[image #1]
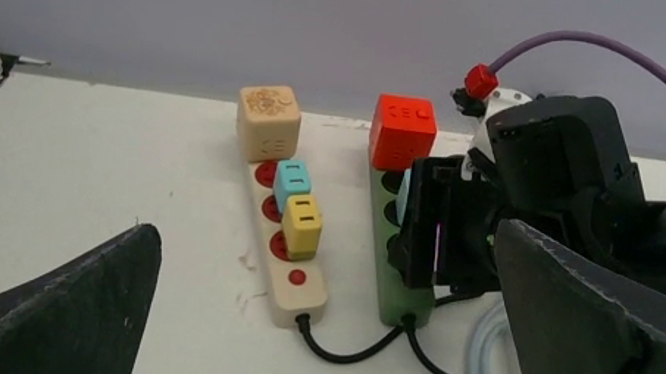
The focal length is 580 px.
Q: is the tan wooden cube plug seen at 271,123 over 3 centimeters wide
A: yes
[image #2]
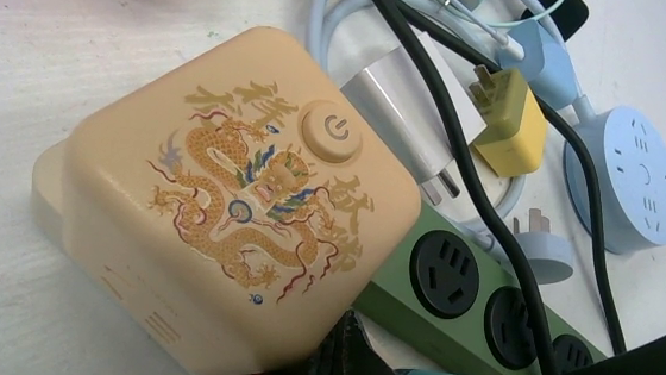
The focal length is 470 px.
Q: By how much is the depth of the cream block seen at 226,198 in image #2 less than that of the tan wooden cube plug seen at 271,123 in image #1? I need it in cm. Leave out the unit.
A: 47.6
